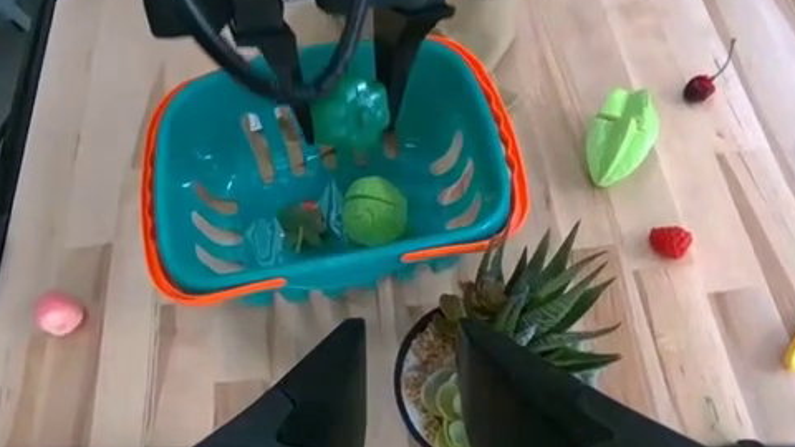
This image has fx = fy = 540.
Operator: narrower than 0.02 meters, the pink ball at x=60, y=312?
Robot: No.
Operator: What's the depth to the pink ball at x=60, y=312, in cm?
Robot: ~38.5 centimeters.
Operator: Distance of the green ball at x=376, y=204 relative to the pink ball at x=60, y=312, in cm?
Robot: ~24.1 centimeters.
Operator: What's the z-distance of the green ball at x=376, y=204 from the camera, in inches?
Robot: ~14.8 inches.
